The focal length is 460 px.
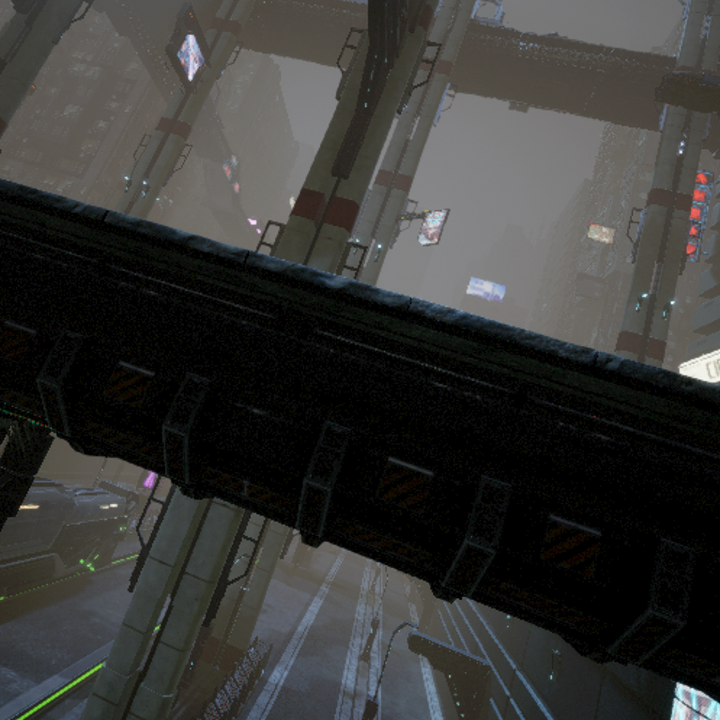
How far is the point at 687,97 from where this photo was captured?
24.8m

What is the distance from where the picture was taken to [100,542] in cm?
2709

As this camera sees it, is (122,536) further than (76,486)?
No

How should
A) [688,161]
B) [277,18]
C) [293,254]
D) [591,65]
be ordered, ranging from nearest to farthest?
1. [293,254]
2. [688,161]
3. [591,65]
4. [277,18]

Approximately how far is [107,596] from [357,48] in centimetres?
3189

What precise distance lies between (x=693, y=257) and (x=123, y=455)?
144 ft

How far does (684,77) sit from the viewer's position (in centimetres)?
2405

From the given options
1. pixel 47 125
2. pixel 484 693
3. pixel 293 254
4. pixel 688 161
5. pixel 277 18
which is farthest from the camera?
pixel 47 125

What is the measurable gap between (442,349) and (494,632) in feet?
77.4

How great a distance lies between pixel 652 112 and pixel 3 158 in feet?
223

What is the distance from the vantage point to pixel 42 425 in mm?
4888

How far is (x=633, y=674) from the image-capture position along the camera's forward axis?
11578 mm

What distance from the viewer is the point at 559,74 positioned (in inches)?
1297

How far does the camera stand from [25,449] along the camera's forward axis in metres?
6.96

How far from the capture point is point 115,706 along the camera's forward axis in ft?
40.6

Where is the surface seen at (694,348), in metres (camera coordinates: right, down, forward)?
(24.20, -0.94, 35.22)

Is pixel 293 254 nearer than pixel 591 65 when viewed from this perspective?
Yes

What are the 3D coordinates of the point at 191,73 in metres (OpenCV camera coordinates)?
(-11.11, -18.80, 29.02)

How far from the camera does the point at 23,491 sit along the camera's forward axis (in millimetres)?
7091

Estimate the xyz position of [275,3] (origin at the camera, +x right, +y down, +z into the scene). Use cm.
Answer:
(-661, -2750, 3431)

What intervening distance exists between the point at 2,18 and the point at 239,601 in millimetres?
78617

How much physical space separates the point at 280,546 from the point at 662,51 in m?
91.3
